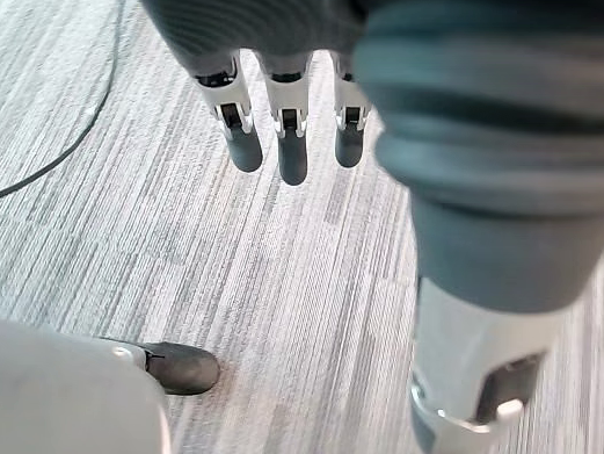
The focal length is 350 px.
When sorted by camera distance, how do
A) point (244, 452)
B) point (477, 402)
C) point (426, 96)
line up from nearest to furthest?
point (426, 96) → point (477, 402) → point (244, 452)

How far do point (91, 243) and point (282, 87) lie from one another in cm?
52.5

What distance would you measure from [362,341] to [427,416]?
54.7 centimetres

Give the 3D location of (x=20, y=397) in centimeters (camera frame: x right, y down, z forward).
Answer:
(-12.3, 7.5, 15.2)

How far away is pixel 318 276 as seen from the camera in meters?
0.613

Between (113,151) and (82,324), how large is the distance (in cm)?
26.9

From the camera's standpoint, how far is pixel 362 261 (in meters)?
0.649

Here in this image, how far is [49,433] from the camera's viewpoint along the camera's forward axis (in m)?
0.157

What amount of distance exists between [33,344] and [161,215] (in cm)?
40.7

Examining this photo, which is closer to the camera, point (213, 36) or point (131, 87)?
point (213, 36)

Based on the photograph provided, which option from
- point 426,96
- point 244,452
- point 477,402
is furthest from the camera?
point 244,452

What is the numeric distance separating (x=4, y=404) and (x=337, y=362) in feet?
1.658

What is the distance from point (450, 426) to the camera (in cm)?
9.1

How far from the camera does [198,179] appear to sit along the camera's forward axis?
1.949ft

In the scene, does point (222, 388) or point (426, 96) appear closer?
point (426, 96)

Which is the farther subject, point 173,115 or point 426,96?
point 173,115

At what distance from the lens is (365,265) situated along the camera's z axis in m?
0.649

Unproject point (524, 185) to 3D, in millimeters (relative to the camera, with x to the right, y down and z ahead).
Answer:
(27, -5, 43)

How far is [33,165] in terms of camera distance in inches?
20.79

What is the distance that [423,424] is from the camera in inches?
3.83

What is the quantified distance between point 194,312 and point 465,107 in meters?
0.551

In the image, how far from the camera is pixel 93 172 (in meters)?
0.551

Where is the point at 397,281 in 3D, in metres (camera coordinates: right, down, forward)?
(0.182, 0.104, 0.665)
